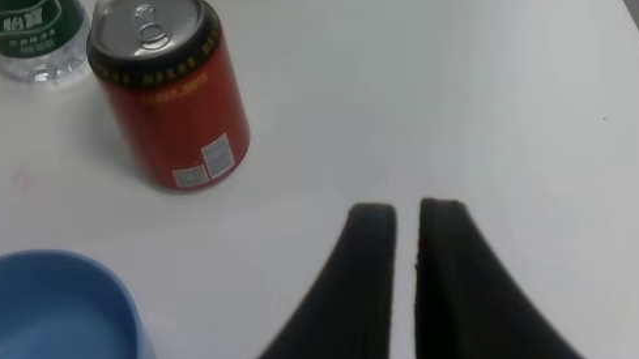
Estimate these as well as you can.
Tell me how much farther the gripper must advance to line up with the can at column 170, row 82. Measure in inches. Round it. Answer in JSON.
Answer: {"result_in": 10}
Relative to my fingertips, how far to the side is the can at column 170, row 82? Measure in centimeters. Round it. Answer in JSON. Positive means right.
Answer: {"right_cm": -10}
